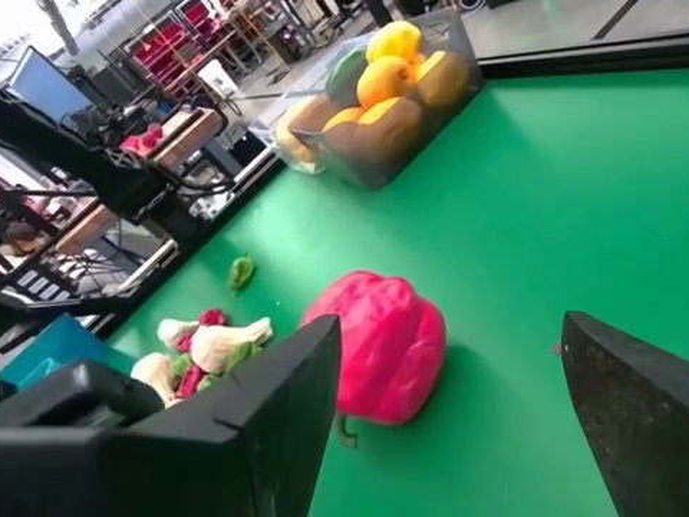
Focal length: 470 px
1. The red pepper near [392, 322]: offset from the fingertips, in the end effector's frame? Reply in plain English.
The gripper should go 0.017 metres left, 0.061 metres down and 0.119 metres forward.
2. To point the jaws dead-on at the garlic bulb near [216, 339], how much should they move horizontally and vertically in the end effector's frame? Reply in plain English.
You'd go 0.171 metres left and 0.150 metres down.
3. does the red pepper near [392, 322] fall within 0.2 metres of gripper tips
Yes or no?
Yes
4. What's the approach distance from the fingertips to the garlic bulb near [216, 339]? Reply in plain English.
0.252 metres.
